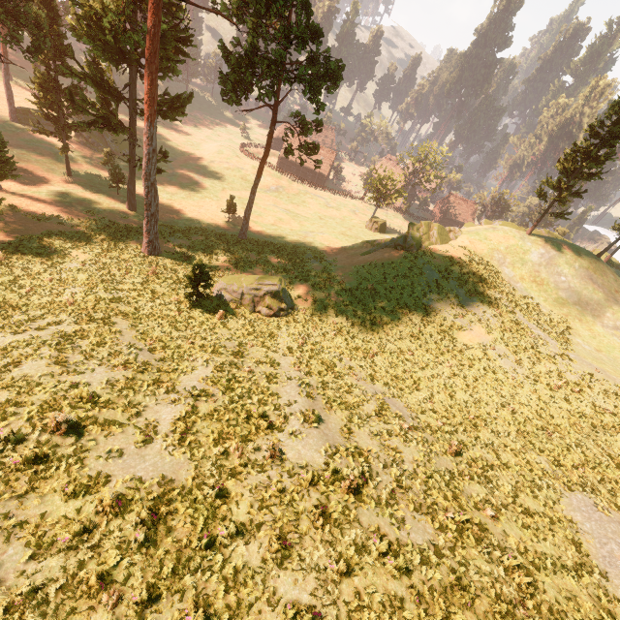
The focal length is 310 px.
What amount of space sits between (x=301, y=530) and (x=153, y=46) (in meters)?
27.8

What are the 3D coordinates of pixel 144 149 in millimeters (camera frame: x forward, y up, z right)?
(23031, 11911, -12271)

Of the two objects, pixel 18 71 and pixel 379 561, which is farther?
pixel 18 71

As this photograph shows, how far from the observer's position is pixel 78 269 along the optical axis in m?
22.0

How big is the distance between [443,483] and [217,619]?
30.3 feet

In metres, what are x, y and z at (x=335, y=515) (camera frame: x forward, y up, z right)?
(9.12, -6.06, 0.76)

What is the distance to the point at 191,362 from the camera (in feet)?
52.0

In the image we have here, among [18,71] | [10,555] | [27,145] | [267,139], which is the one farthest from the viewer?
[18,71]

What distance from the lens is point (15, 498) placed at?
780cm

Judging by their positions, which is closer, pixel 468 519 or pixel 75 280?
pixel 468 519

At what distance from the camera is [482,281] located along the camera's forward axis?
30000 mm

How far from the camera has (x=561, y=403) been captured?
64.6 feet

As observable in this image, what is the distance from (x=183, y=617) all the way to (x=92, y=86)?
39.1 m

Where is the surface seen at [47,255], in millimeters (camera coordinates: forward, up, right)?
(23312, 4116, -19706)

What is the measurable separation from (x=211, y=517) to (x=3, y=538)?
4.47m

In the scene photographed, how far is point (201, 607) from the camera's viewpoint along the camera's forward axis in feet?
22.0

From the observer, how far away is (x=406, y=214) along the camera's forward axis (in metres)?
77.1

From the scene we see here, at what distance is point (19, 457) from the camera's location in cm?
845

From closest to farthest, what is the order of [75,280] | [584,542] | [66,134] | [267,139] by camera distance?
1. [584,542]
2. [75,280]
3. [267,139]
4. [66,134]

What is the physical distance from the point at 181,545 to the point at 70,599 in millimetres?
2208

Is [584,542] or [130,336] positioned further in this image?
[130,336]

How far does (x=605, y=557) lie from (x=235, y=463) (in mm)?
14203

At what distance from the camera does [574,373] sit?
71.9ft
